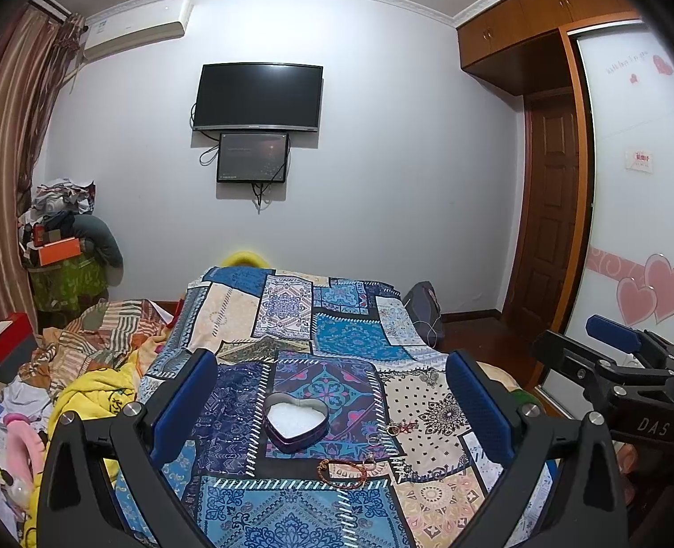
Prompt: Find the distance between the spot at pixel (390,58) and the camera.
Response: 1.41m.

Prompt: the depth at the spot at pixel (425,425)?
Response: 0.40m.

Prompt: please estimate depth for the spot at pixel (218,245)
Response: 1.55m.

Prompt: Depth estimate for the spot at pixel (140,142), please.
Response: 1.23m.

